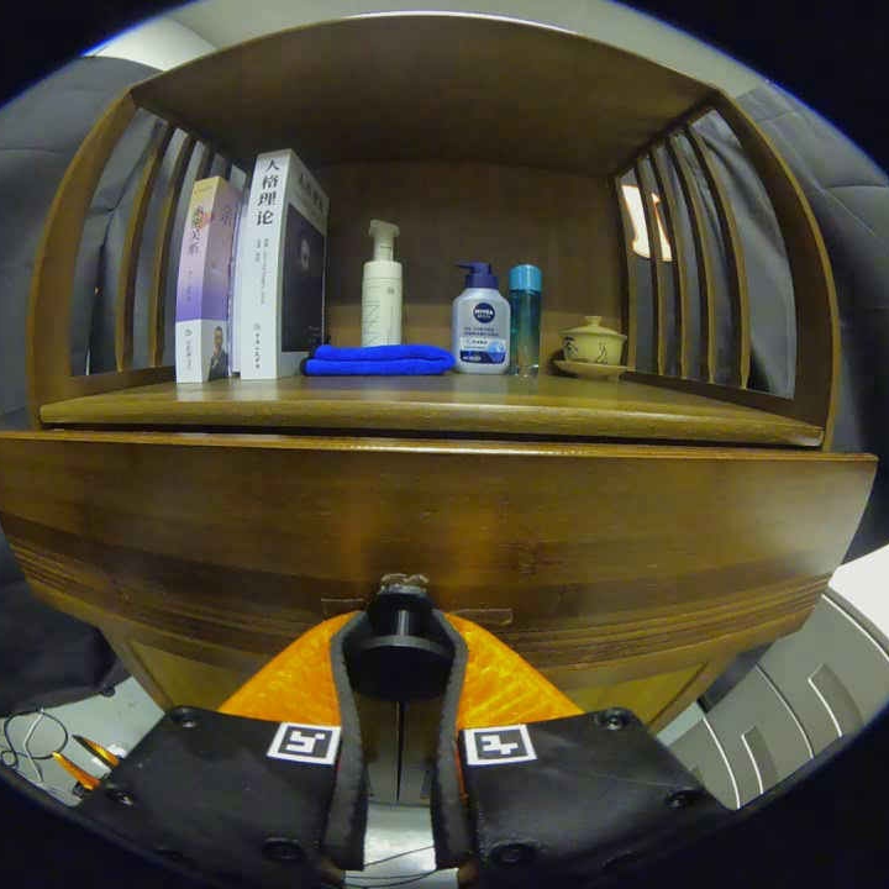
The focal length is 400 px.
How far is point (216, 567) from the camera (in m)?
0.161
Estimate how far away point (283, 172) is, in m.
0.262
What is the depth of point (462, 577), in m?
0.153
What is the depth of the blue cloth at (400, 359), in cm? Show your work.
Real span ≈ 13.2 cm
Opposite edges: (306, 359), (452, 359)
Apparent span = 452 − 306 = 146 px
Depth = focal length × real span / apparent span = 400 × 13.2 / 146 = 36.2 cm
